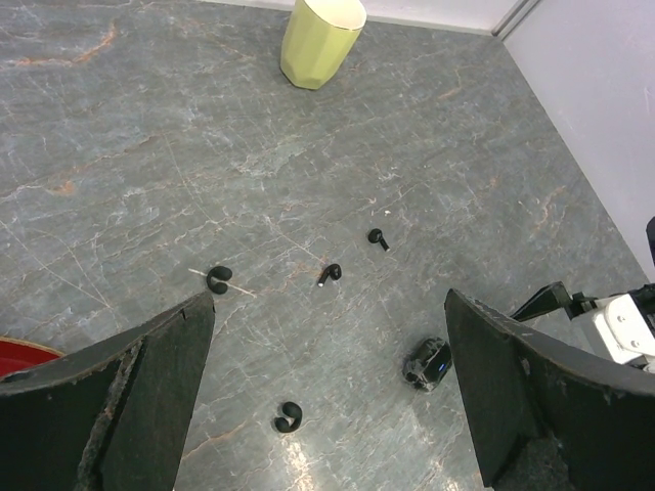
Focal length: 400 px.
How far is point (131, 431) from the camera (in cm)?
8.8
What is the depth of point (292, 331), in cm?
40.1
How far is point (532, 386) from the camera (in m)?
0.09
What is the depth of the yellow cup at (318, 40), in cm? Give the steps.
True span ≈ 8.1 cm
Edge pixels: (285, 30), (349, 50)
Span in the image = √((349 - 285)² + (50 - 30)²) = 67 px
Distance = focal length · true span / span in the image = 400 · 8.1 / 67 = 48.4 cm
